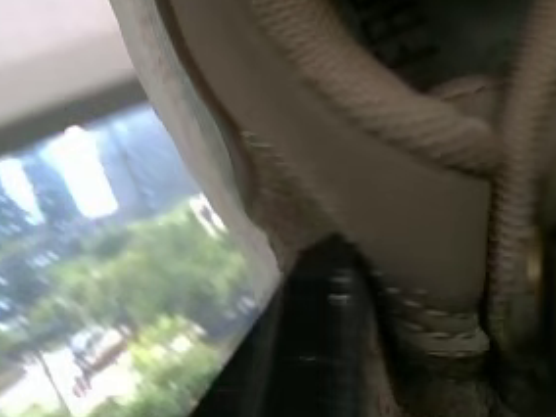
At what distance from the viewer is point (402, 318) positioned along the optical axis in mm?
91

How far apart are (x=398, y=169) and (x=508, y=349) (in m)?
0.027

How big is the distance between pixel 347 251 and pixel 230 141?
0.024 m

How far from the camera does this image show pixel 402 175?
0.263 feet

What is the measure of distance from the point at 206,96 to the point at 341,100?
23 mm

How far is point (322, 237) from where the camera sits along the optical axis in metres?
0.093

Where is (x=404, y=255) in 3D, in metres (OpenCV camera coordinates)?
(0.014, 0.005, 0.086)

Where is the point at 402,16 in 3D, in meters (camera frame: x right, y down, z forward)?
(0.017, -0.026, 0.104)

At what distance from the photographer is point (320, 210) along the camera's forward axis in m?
0.091

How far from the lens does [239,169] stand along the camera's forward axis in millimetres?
104

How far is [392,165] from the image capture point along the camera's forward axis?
8.0 centimetres

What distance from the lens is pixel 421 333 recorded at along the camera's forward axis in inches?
3.58

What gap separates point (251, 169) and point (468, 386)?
0.125 ft

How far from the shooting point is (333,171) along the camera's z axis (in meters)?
0.084

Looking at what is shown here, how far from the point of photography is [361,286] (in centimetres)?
8.1

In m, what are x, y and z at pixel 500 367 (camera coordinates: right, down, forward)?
(0.027, 0.019, 0.090)
